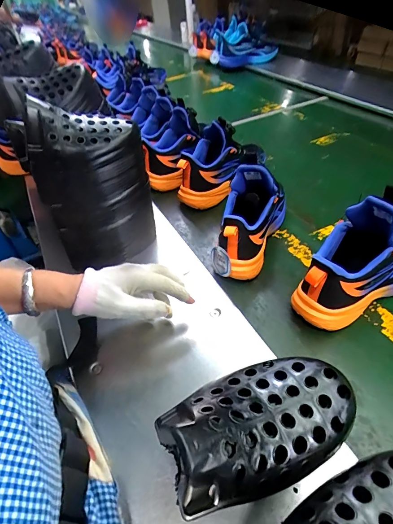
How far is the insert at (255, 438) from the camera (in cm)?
21.3
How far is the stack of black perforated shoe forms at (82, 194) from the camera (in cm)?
48.2
